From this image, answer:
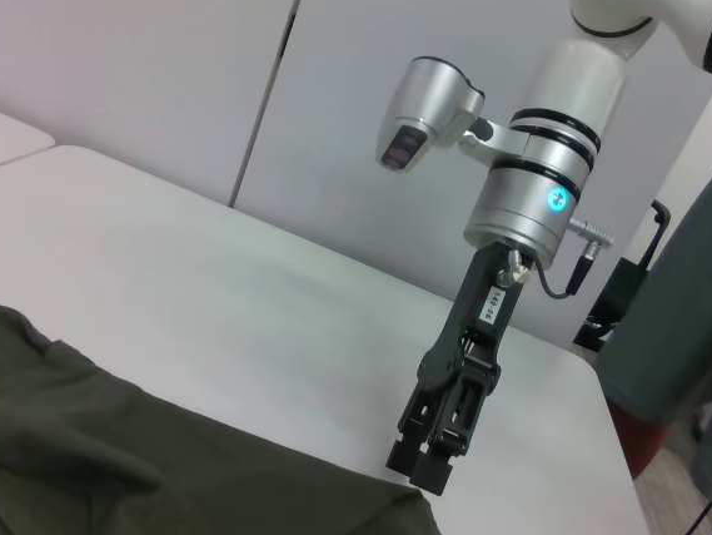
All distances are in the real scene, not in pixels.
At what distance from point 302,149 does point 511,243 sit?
0.372m

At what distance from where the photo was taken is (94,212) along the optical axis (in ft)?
2.157

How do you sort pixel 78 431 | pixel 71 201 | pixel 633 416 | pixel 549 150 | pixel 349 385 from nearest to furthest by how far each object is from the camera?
pixel 78 431 < pixel 549 150 < pixel 349 385 < pixel 71 201 < pixel 633 416

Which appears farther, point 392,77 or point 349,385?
point 392,77

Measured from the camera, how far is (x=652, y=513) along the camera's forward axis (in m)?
2.051

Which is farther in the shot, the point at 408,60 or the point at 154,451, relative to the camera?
the point at 408,60

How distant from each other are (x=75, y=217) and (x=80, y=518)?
349mm

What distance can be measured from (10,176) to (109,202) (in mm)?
84

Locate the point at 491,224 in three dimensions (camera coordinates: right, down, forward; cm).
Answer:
(7.9, -2.5, 44.7)

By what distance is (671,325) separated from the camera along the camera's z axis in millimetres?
1136

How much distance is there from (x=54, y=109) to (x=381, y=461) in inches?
20.85

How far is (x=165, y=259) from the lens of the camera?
62.9 centimetres

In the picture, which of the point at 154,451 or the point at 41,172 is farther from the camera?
the point at 41,172

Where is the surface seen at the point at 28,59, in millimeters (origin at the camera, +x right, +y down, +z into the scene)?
(-331, -210, 774)

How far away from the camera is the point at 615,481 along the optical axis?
57.5cm

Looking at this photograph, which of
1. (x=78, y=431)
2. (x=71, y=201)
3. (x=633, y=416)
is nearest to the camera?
(x=78, y=431)

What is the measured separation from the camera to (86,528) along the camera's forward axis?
1.117 ft

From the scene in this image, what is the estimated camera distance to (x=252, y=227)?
2.511 ft

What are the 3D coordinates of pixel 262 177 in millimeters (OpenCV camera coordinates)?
(-97, -93, 784)

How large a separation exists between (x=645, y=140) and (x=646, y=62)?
0.072 m

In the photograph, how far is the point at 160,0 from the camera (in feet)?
2.422

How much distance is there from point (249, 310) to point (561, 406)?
10.98 inches

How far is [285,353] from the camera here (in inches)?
22.11
